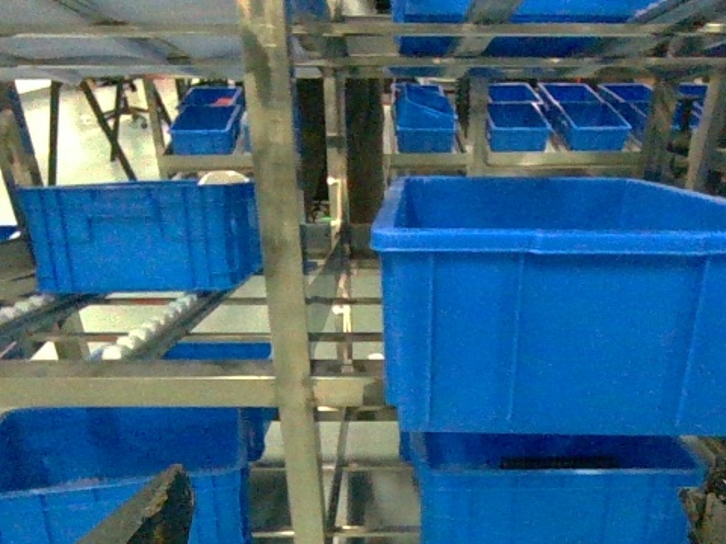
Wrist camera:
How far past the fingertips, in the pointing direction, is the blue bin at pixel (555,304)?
338 millimeters
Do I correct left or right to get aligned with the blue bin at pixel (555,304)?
right
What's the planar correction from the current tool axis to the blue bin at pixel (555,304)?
right 113 millimeters, down 136 millimeters
